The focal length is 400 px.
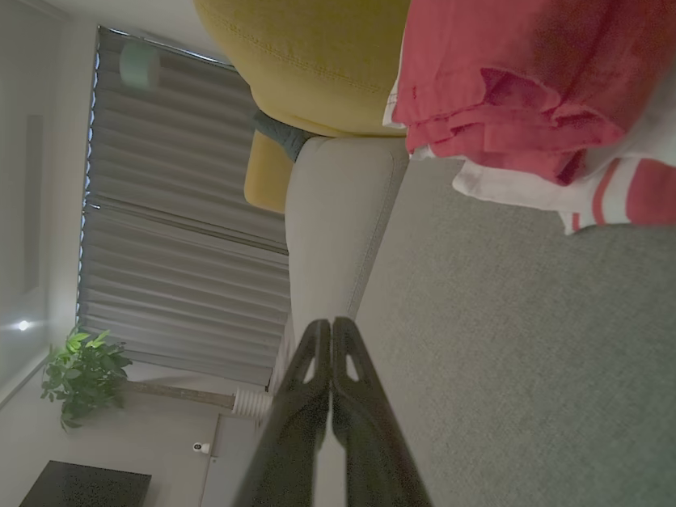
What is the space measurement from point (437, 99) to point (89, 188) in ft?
13.730

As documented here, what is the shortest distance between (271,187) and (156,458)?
7.568ft

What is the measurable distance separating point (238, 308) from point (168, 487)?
1812mm

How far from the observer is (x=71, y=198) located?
3.585 meters

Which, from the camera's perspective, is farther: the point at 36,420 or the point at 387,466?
the point at 36,420

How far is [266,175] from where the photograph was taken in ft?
9.590

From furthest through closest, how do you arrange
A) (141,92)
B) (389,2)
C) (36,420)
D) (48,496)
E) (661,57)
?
(141,92) > (36,420) > (48,496) > (389,2) > (661,57)

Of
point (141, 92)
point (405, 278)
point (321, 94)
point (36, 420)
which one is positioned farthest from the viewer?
point (141, 92)

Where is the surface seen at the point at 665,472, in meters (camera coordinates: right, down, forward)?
(0.102, 0.068, 0.116)

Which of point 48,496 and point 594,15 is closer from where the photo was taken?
point 594,15

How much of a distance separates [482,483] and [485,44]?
0.631 feet

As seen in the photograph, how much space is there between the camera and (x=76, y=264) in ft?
12.242

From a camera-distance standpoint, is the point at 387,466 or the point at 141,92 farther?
the point at 141,92

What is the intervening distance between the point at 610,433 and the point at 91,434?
380.9 centimetres

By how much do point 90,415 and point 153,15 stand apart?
9.945ft

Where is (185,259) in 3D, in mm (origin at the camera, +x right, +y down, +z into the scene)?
(-1505, 66, 3914)

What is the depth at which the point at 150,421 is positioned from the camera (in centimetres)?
330.3

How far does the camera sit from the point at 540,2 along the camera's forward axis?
0.437ft

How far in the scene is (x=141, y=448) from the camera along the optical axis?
3009 mm

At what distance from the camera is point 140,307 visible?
13.026 feet

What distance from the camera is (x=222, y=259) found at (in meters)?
3.962

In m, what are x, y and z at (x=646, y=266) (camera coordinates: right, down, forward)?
(0.108, 0.005, 0.140)

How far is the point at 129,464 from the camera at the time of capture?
111.39 inches
